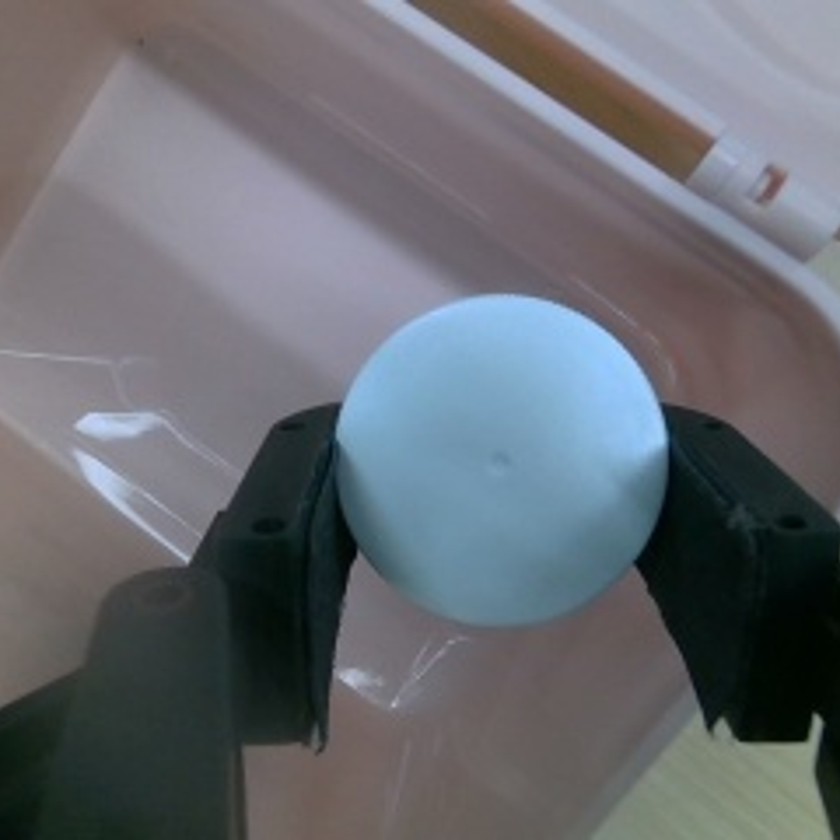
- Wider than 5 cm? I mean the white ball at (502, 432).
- No.
